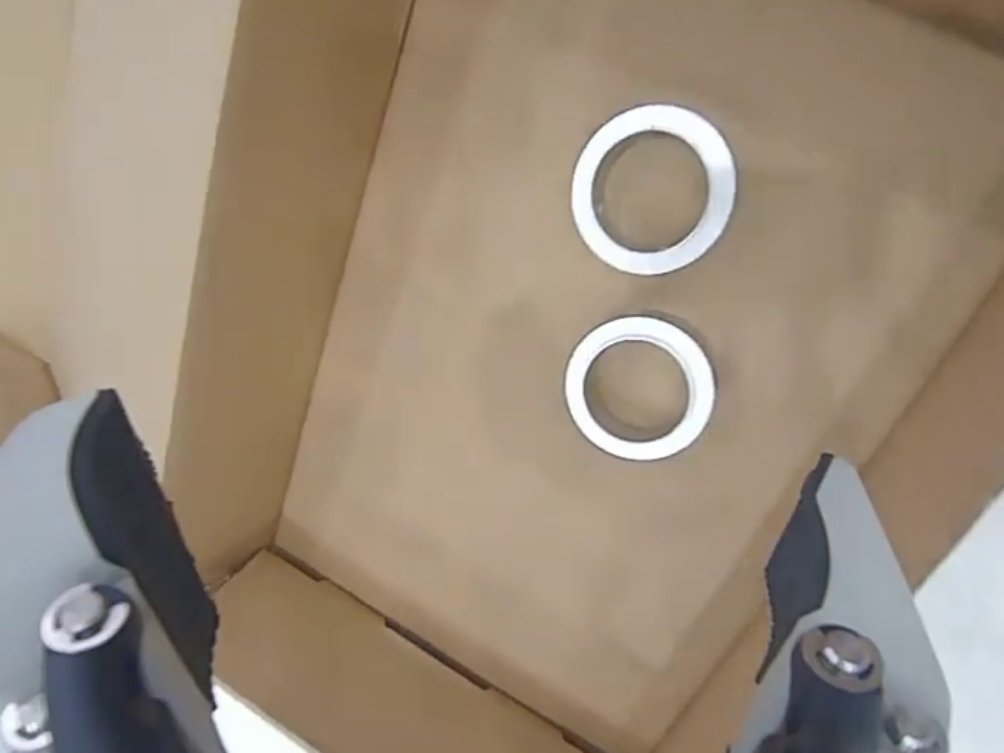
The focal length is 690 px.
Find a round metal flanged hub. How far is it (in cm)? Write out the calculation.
Pixel: (659, 119)
Endpoints: (654, 103), (654, 274)
Size in pixels = 274 − 103 = 171 px
Real size ≈ 5.0 cm
Depth = focal length × real size ÷ size in pixels = 690 × 5.0 ÷ 171 = 20.2 cm
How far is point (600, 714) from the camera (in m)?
0.287
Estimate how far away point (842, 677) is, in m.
0.079
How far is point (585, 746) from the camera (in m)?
0.295
